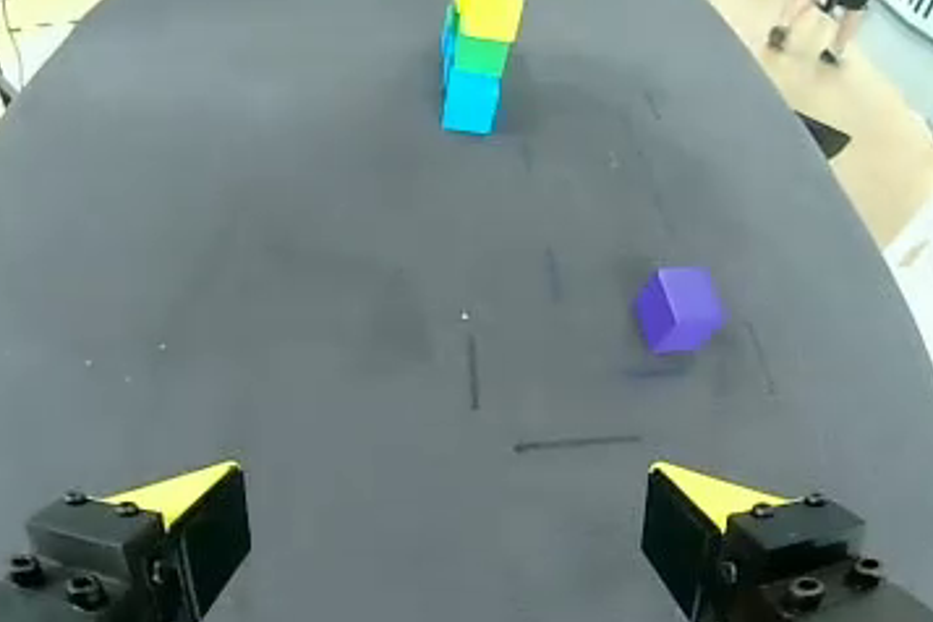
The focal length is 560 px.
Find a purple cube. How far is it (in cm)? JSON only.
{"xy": [678, 307], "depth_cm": 24.1}
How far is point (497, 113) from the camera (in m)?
0.349
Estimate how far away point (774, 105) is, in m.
0.439
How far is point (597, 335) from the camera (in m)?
0.255
